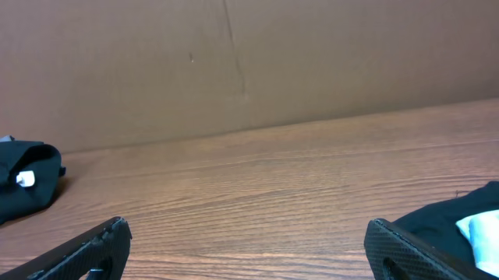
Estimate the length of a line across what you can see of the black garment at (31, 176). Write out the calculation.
True size ≈ 15.0 cm
Endpoints: (31, 141), (31, 212)
Size in the image = 212 - 141 = 71 px
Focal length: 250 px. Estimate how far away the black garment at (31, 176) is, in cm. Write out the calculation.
Distance from the camera = focal length × true size / size in the image = 250 × 15.0 / 71 = 52.8 cm
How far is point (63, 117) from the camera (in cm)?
70.6
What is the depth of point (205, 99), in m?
0.627
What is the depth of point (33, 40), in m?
0.597
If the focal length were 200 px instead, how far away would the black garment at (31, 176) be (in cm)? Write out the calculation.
Distance from the camera = focal length × true size / size in the image = 200 × 15.0 / 71 = 42.3 cm
